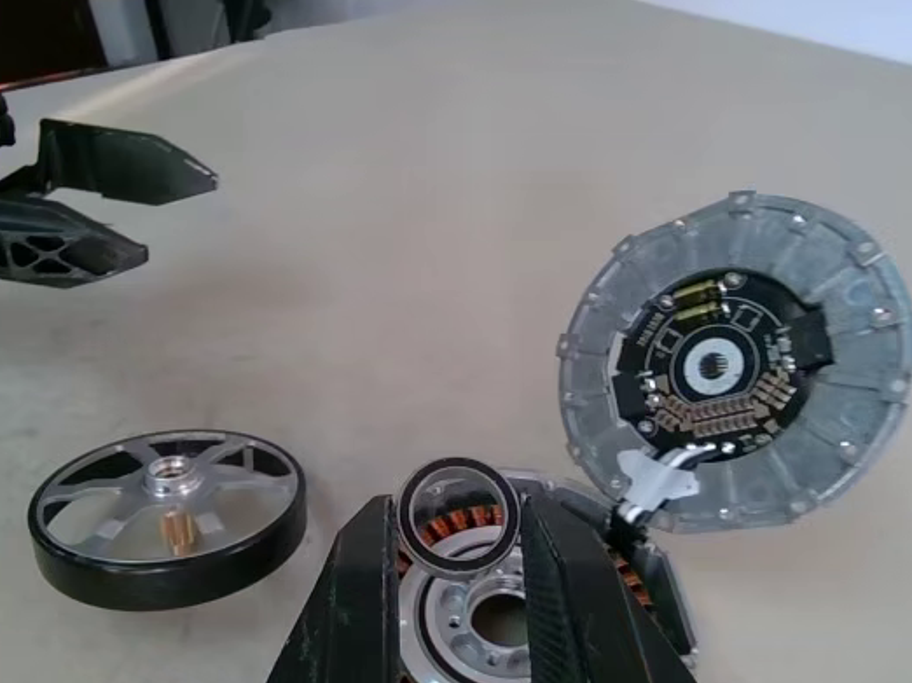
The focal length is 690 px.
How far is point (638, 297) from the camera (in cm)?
20.0
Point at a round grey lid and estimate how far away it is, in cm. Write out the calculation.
Position in the image: (745, 331)
Edge pixels: (673, 222), (799, 514)
Size in pixels = sqrt((799 - 673)^2 + (514 - 222)^2) = 318 px
Actual size: about 8.5 cm
Distance = focal length * actual size / size in pixels = 690 * 8.5 / 318 = 18.4 cm
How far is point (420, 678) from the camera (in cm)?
17.0
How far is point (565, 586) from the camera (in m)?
0.076
